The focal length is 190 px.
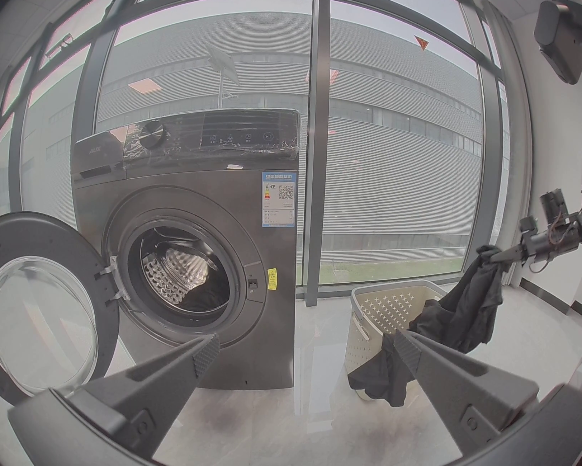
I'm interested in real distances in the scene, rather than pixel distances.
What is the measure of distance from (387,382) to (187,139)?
69.8 cm

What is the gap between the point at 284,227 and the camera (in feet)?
1.260

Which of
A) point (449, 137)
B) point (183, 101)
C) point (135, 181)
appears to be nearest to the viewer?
point (135, 181)

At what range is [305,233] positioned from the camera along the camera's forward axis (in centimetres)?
101.1

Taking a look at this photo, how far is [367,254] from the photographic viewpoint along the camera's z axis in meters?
1.160

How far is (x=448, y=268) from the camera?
1277 mm

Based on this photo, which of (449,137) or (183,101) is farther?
(449,137)

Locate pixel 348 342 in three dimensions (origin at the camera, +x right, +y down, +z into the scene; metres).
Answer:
(0.206, 0.401, 0.596)

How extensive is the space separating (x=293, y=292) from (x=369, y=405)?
524 mm

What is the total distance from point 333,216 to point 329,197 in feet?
0.371

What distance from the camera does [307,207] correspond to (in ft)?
3.124

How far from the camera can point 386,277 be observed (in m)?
1.227

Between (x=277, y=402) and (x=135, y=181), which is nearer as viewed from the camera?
(x=135, y=181)

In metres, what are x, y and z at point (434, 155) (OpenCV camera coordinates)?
(0.963, -0.544, 1.008)

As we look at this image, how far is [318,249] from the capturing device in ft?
3.150

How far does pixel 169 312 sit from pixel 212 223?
0.335 metres

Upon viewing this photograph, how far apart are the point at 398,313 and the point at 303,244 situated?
0.604m

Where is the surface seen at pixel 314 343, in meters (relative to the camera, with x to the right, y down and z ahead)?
(0.103, 0.508, 0.771)

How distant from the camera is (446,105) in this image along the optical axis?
90.8 centimetres

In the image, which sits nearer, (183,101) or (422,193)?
(183,101)

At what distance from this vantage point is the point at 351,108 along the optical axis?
90.3cm

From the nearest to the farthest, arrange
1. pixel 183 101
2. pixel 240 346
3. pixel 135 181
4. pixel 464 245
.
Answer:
pixel 135 181 → pixel 240 346 → pixel 183 101 → pixel 464 245

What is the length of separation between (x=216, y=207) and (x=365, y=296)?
55.5 centimetres
